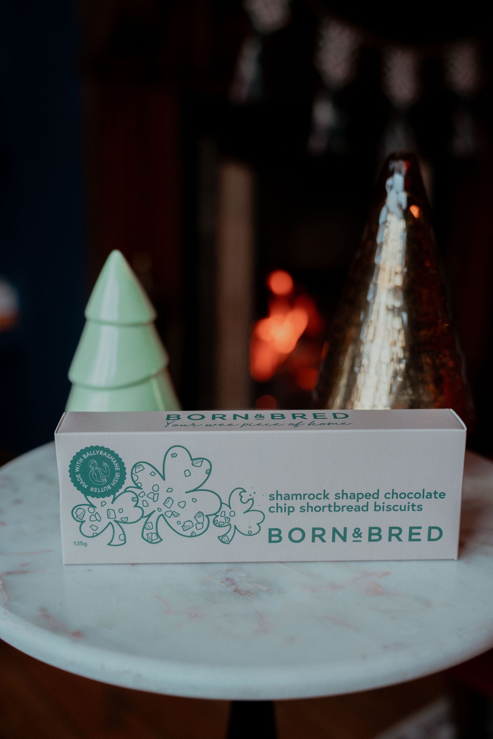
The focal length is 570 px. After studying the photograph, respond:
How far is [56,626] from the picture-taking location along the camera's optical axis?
380 mm

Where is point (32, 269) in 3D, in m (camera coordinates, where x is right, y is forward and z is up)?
(-0.67, 1.78, 0.31)

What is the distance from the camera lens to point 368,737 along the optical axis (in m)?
1.07

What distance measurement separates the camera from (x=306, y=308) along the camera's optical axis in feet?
6.57

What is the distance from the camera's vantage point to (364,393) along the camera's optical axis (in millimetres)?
543

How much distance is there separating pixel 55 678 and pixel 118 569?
36.4 inches

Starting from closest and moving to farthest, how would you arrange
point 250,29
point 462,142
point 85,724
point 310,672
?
1. point 310,672
2. point 85,724
3. point 250,29
4. point 462,142

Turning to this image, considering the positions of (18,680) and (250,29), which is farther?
(250,29)

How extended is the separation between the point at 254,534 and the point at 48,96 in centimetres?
152

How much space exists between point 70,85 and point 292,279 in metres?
0.90

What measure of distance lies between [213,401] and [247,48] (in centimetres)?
103

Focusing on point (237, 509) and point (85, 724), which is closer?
point (237, 509)

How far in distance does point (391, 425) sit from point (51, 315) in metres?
1.50

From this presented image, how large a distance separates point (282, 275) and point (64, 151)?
2.57 ft

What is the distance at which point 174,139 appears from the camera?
1.54 meters

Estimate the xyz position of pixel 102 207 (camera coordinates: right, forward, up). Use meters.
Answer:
(-0.40, 1.55, 0.44)

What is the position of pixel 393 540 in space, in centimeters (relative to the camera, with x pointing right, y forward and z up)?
(12, 46, -14)

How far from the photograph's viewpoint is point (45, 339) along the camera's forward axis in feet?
5.90

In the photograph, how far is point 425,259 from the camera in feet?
1.77

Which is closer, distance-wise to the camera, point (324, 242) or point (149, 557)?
point (149, 557)

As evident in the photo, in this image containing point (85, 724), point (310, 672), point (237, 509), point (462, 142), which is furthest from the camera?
point (462, 142)

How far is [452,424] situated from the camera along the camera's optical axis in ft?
1.46

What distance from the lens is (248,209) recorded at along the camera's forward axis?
1.78m
